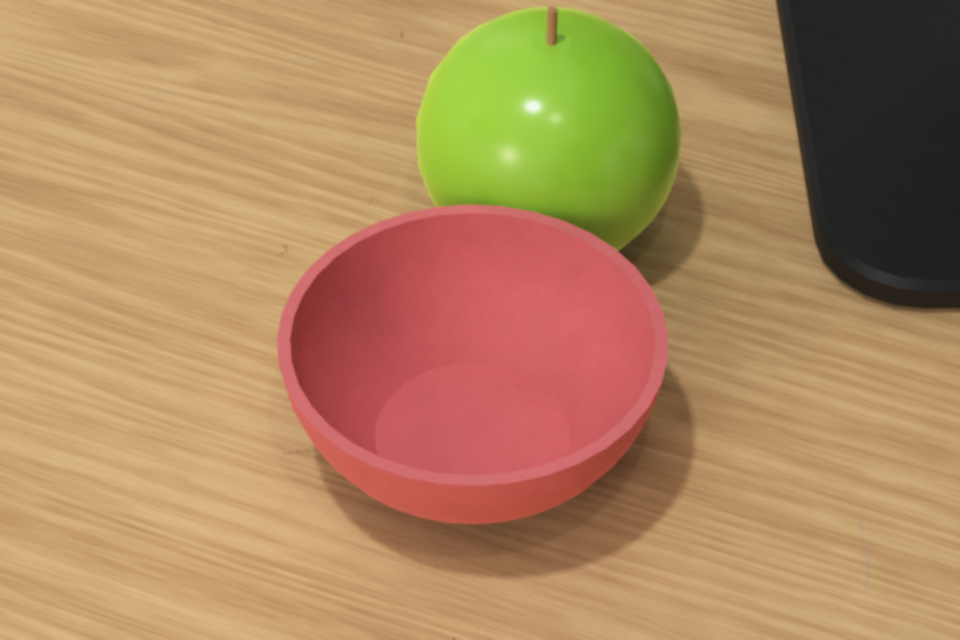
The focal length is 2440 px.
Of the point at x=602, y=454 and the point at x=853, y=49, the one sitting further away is the point at x=853, y=49.
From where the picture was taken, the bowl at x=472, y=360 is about 0.600 m away.
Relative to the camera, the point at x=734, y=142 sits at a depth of 0.664 m.
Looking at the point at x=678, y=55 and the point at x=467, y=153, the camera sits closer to the point at x=467, y=153.
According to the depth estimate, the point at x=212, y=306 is 0.619 m from the camera.
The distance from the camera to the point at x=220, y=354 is 0.607 m.
